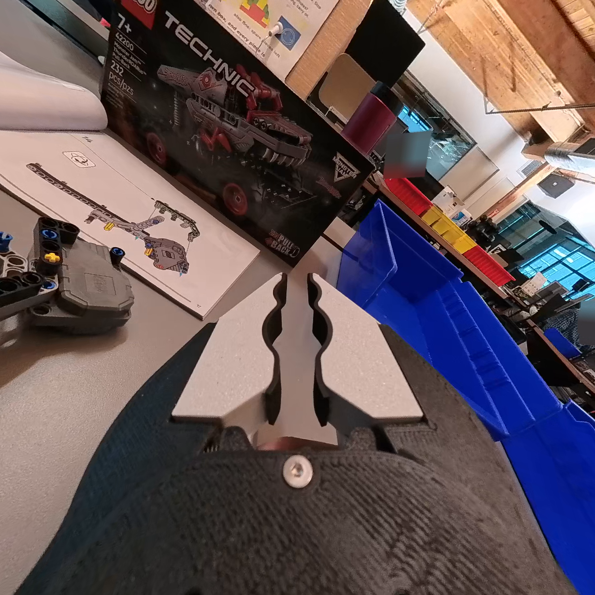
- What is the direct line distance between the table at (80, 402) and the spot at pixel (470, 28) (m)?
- It comes to 7.076 metres.
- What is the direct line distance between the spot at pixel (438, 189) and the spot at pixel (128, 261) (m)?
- It comes to 2.672 metres.
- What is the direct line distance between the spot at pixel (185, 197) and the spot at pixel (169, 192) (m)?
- It comes to 0.016 metres.
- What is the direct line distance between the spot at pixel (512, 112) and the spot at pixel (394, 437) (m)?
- It comes to 7.335 metres.
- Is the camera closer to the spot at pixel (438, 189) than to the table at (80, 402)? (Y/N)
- N
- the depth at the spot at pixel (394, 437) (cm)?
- I'd estimate 5.9 centimetres.
